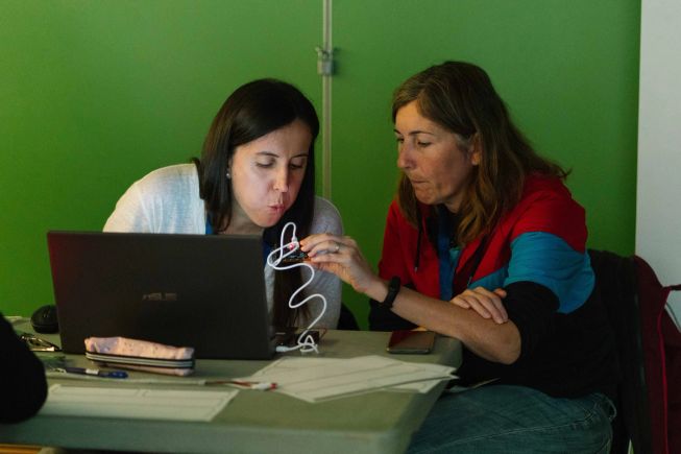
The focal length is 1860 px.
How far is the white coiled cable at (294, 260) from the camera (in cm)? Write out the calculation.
Edge pixels: (290, 222), (303, 353)
Physical size across the view ≈ 25.4 cm
Size in the image = √((303 − 290)² + (353 − 222)²) = 132 px
Distance from the camera = focal length × physical size ÷ size in the image = 1860 × 25.4 ÷ 132 = 357.9 cm
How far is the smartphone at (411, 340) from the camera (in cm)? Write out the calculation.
Edge pixels: (388, 341), (435, 341)
Physical size across the view ≈ 9.0 cm
Size in the image = 435 − 388 = 47 px
Distance from the camera = focal length × physical size ÷ size in the image = 1860 × 9.0 ÷ 47 = 356.2 cm
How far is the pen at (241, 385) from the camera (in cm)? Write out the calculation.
Edge pixels: (204, 382), (277, 387)
Physical size across the view ≈ 12.6 cm
Size in the image = √((277 − 204)² + (387 − 382)²) = 73 px
Distance from the camera = focal length × physical size ÷ size in the image = 1860 × 12.6 ÷ 73 = 321.0 cm
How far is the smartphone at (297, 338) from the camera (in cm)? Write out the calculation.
Edge pixels: (275, 340), (320, 335)
Physical size across the view ≈ 8.8 cm
Size in the image = √((320 − 275)² + (340 − 335)²) = 45 px
Distance from the camera = focal length × physical size ÷ size in the image = 1860 × 8.8 ÷ 45 = 363.7 cm
